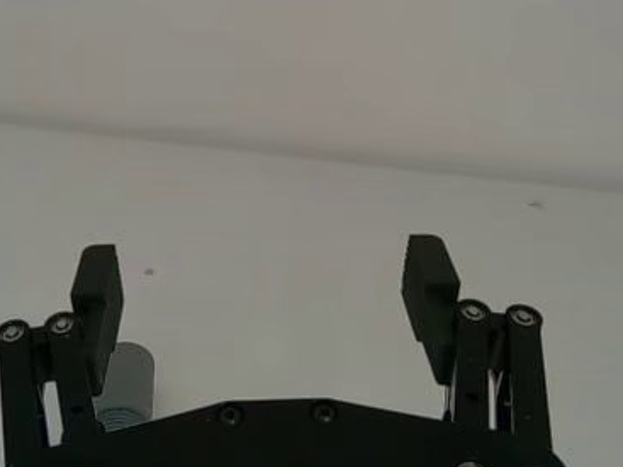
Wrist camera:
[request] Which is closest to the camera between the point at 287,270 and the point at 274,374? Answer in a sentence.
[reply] Of the point at 287,270 and the point at 274,374, the shallower in depth is the point at 274,374.
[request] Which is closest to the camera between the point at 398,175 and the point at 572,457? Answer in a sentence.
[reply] Of the point at 398,175 and the point at 572,457, the shallower in depth is the point at 572,457.
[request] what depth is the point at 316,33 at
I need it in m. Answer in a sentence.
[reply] The range from the camera to the point at 316,33 is 0.444 m.
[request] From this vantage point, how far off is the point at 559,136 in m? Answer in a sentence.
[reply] The point at 559,136 lies at roughly 0.483 m from the camera.
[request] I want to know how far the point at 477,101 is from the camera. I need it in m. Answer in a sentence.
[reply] Measured from the camera, the point at 477,101 is 0.469 m away.
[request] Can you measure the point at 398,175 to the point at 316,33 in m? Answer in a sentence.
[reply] Measured in 3D, the distance from the point at 398,175 to the point at 316,33 is 0.117 m.
